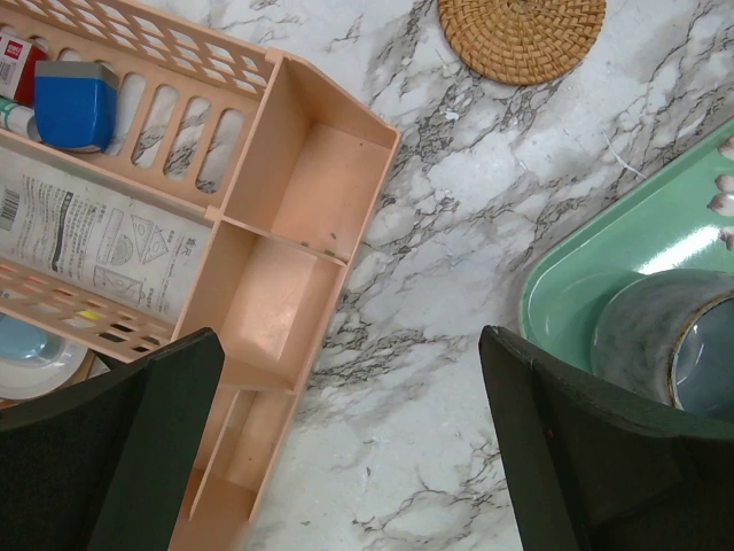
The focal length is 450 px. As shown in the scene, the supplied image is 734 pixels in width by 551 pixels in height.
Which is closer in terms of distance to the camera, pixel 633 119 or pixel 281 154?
pixel 281 154

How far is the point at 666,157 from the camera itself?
29.1 cm

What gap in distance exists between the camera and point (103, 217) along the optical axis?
284 millimetres

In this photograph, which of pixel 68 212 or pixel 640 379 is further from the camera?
pixel 68 212

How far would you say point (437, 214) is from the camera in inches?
11.65

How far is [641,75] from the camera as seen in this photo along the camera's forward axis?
0.291 m

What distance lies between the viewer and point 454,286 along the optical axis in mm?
296

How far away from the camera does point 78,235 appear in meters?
0.286

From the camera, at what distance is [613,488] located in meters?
0.071

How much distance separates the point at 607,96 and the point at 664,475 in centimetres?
29.9

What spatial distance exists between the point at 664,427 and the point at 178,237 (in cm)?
27.8

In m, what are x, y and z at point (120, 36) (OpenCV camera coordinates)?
(-0.149, -0.146, 0.264)

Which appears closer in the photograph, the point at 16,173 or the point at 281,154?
the point at 281,154

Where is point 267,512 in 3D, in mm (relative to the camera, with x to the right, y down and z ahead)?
(-70, 156, 301)

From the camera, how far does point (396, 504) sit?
0.298 m

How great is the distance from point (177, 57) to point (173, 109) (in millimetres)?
40

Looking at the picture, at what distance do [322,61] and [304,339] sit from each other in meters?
0.183
